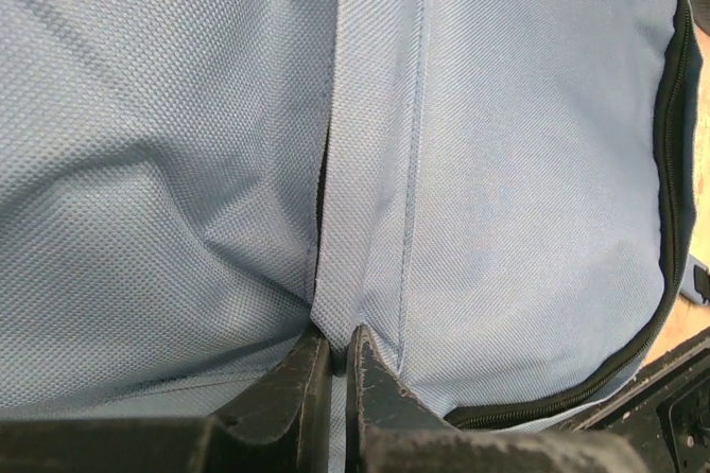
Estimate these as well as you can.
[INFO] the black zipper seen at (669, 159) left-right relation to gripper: Right
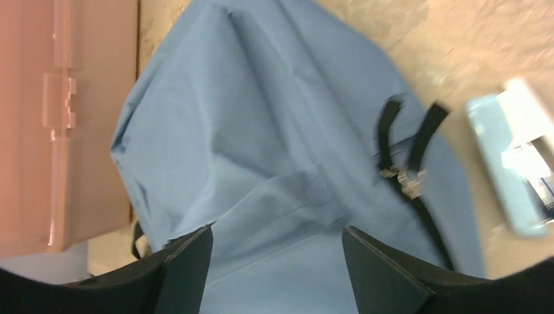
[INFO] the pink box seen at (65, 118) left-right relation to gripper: Left
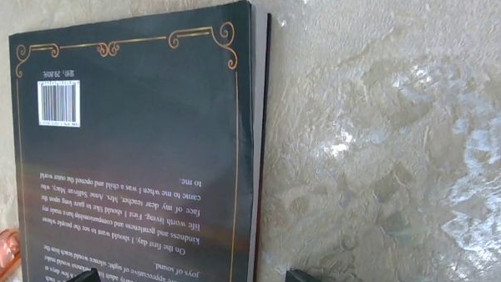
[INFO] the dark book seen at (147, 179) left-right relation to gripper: Left
